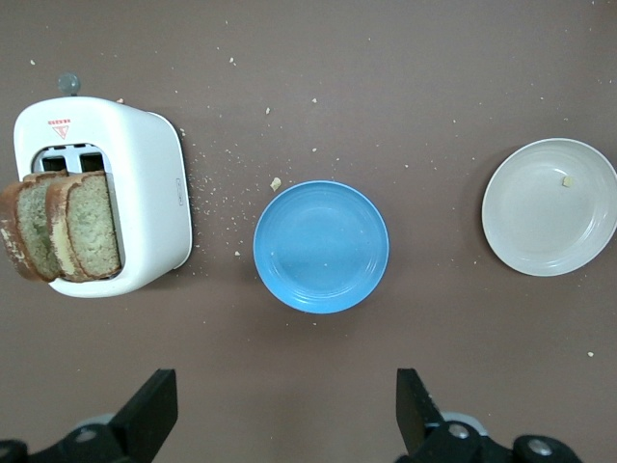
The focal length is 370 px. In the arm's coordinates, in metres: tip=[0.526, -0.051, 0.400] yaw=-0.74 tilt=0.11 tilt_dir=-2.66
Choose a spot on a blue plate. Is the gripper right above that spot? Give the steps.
Blue plate: pixel (320, 245)
Spot straight below the gripper: (314, 226)
Error right in the image ≈ 0.008 m
Error up in the image ≈ -0.028 m
Image right, in the arm's axes = (cos(yaw), sin(yaw)) = (cos(-0.74), sin(-0.74)) = (0.738, -0.674)
Image up, in the arm's axes = (-sin(yaw), cos(yaw)) = (0.674, 0.738)
Move = error right * image right + error up * image up = 0.008 * (0.738, -0.674) + (-0.028) * (0.674, 0.738) = (-0.013, -0.026) m
Target = tip + move = (0.526, -0.051) + (-0.013, -0.026) = (0.513, -0.077) m
Length of the move = sqrt((-0.013)^2 + (-0.026)^2) = 0.029 m
Lined up (within 0.02 m)? 0.029 >= 0.02, so no
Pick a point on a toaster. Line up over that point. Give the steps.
Toaster: pixel (75, 134)
Spot straight below the gripper: (314, 226)
Error right in the image ≈ -0.246 m
Error up in the image ≈ 0.129 m
Image right, in the arm's axes = (cos(yaw), sin(yaw)) = (cos(-0.74), sin(-0.74)) = (0.738, -0.674)
Image up, in the arm's axes = (-sin(yaw), cos(yaw)) = (0.674, 0.738)
Move = error right * image right + error up * image up = -0.246 * (0.738, -0.674) + 0.129 * (0.674, 0.738) = (-0.095, 0.261) m
Target = tip + move = (0.526, -0.051) + (-0.095, 0.261) = (0.431, 0.210) m
Length of the move = sqrt((-0.095)^2 + 0.261^2) = 0.278 m
Already lined up (within 0.02 m)? 0.278 >= 0.02, so no
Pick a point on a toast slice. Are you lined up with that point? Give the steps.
Toast slice: pixel (80, 219)
Spot straight below the gripper: (314, 226)
Error right in the image ≈ -0.220 m
Error up in the image ≈ 0.045 m
Image right, in the arm's axes = (cos(yaw), sin(yaw)) = (cos(-0.74), sin(-0.74)) = (0.738, -0.674)
Image up, in the arm's axes = (-sin(yaw), cos(yaw)) = (0.674, 0.738)
Move = error right * image right + error up * image up = -0.220 * (0.738, -0.674) + 0.045 * (0.674, 0.738) = (-0.132, 0.181) m
Target = tip + move = (0.526, -0.051) + (-0.132, 0.181) = (0.394, 0.130) m
Length of the move = sqrt((-0.132)^2 + 0.181^2) = 0.224 m
Lined up (within 0.02 m)? 0.224 >= 0.02, so no
